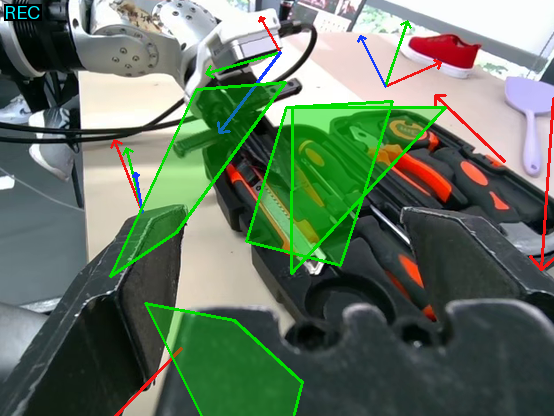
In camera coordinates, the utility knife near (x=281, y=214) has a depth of 27.5 cm.
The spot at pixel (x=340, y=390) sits 3.9 cm from the camera.
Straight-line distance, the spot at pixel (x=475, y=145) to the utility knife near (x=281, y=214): 31.7 cm.
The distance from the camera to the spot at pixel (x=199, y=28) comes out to 28.3 cm.
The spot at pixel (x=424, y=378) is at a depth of 4.0 cm.
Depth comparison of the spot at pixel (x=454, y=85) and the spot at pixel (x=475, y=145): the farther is the spot at pixel (x=454, y=85).
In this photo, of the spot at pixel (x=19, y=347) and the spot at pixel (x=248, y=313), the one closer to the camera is the spot at pixel (x=248, y=313).
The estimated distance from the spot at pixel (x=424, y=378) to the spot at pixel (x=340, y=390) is 1.0 cm.
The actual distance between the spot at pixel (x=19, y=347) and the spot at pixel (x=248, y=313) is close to 40.9 cm.
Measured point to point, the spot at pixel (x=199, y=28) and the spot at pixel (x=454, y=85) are 51.5 cm apart.
